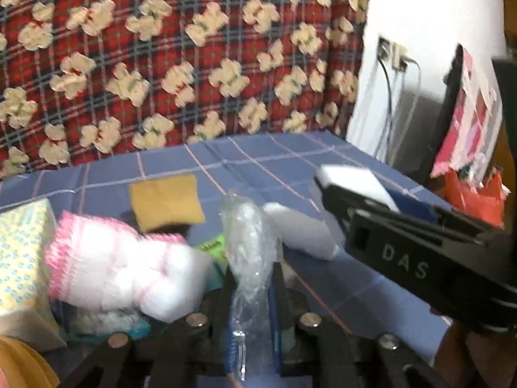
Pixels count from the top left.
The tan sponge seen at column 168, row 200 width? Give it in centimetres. 3.9 centimeters
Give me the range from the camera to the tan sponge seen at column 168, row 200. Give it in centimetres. 19.7 centimeters
